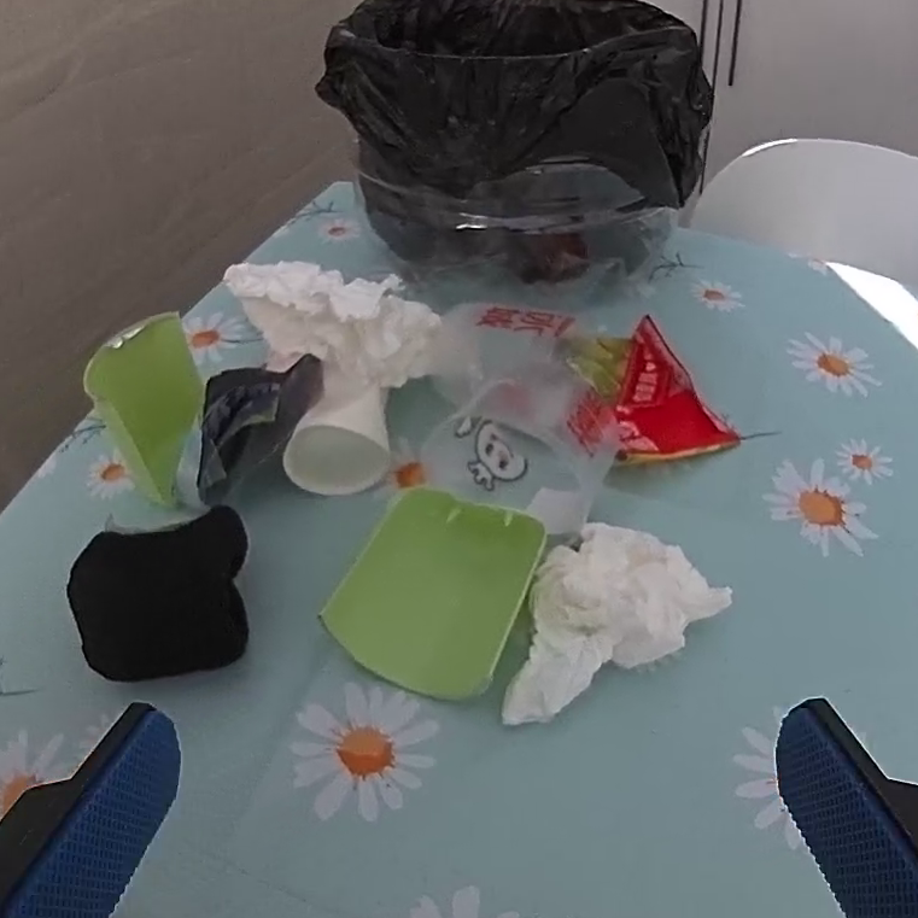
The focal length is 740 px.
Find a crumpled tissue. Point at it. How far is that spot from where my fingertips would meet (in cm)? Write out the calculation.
Where the fingertips would meet: at (474, 706), depth ~ 12.9 cm
Crumpled tissue: at (609, 618), depth ~ 29.4 cm
Ahead = object depth - fingertip depth = 29.4 - 12.9 = 16.5 cm
Right of the fingertips ~ 5.6 cm
Down from the fingertips ~ 1.0 cm
Total distance = sqrt(ahead**2 + right**2 + down**2) = sqrt(16.5**2 + 5.6**2 + 1.0**2) = 17.5 cm
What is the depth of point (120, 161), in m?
0.631
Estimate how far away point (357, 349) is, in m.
0.349
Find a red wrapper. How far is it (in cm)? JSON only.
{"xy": [659, 399], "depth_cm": 41.0}
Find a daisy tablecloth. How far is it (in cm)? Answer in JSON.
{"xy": [591, 847], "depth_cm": 26.0}
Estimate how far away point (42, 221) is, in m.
0.565
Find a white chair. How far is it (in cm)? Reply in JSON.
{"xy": [870, 205], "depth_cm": 56.9}
